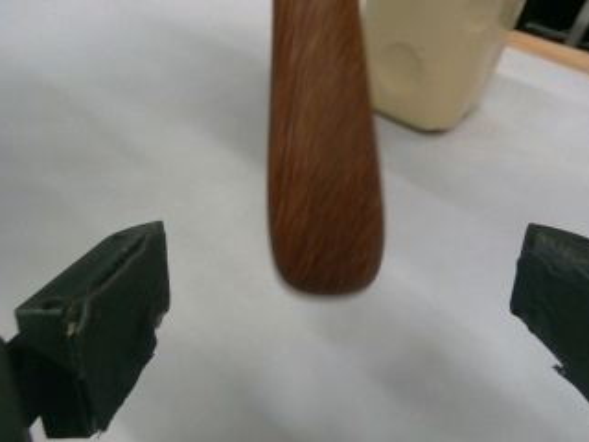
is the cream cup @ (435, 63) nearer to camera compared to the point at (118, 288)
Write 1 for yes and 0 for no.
0

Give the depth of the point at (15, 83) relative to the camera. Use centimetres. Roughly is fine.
It's roughly 31 cm from the lens.

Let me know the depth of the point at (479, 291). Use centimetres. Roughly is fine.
Its depth is about 19 cm.

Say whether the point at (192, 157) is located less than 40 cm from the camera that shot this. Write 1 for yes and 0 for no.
1

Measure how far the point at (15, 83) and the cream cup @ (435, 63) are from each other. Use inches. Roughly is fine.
I get 12 in.

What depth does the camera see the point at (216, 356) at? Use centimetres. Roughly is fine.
The point at (216, 356) sits about 17 cm away.

